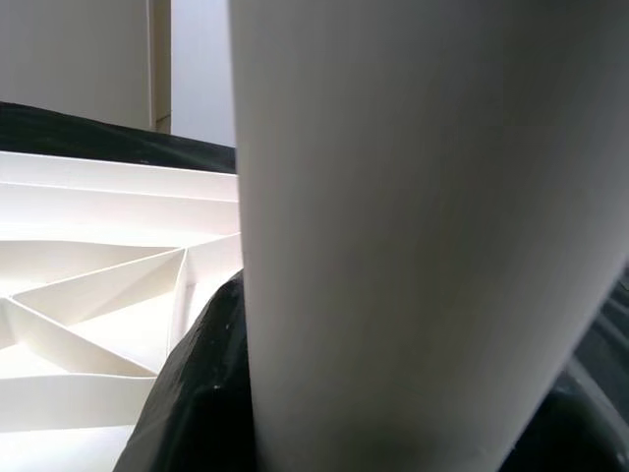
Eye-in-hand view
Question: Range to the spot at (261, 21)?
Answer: About 47 mm

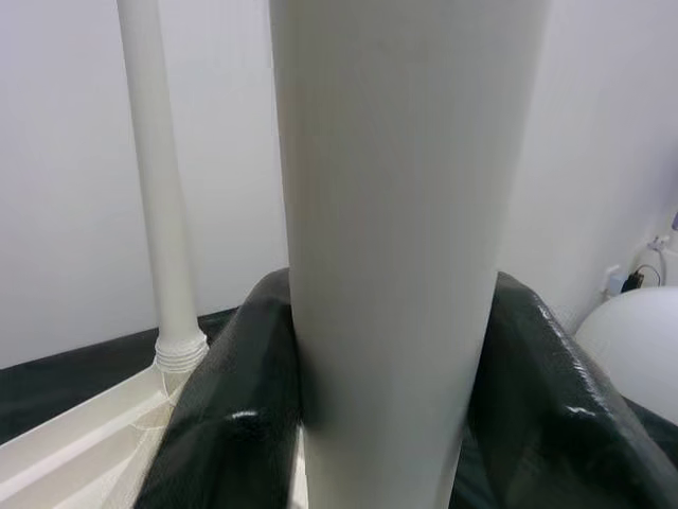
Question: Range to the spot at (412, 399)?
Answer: About 67 mm

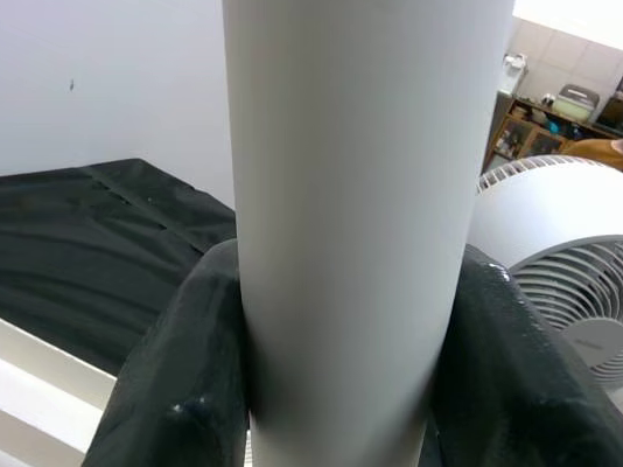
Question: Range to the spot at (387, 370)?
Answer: About 65 mm

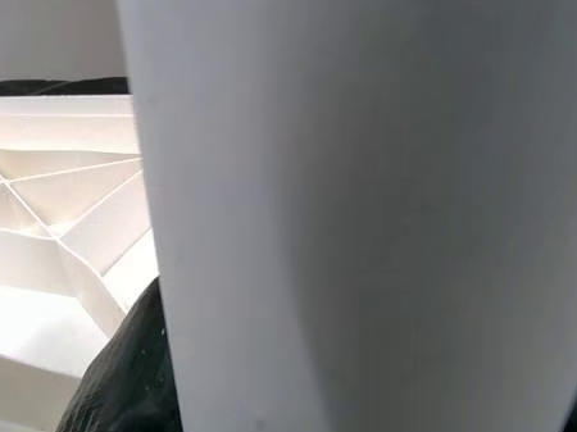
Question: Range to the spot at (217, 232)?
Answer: About 55 mm

